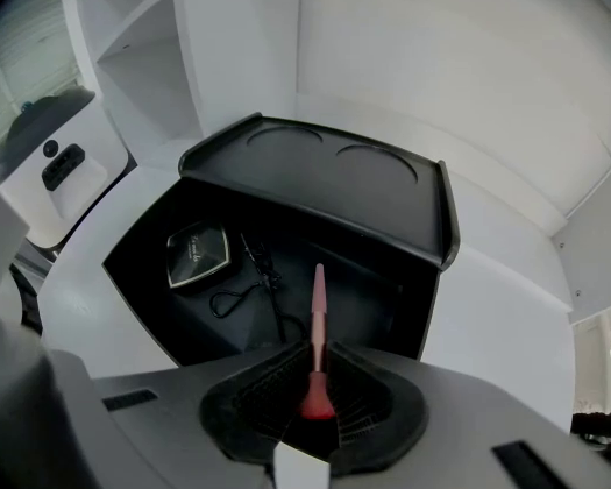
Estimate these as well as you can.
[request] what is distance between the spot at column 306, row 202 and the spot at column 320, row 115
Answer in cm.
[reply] 30
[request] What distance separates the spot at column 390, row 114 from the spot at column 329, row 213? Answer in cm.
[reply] 29
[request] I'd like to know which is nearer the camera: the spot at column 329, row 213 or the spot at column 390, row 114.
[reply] spot at column 329, row 213
